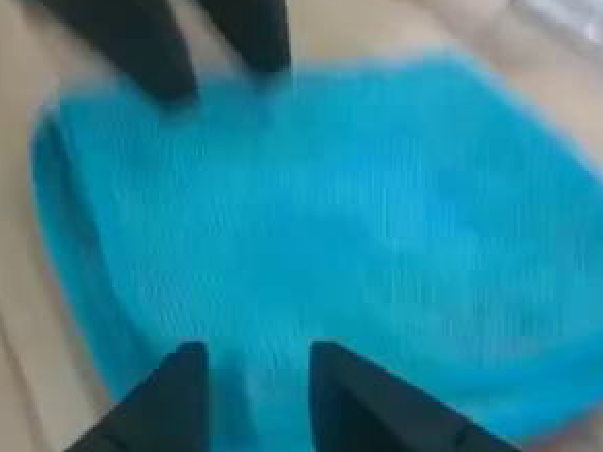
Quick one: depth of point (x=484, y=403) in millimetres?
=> It's 157 millimeters away.
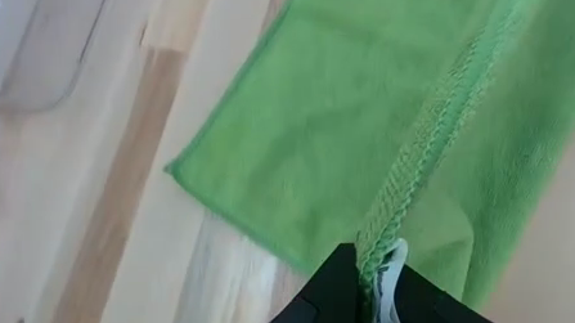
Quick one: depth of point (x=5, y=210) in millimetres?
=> It's 280 millimeters away.
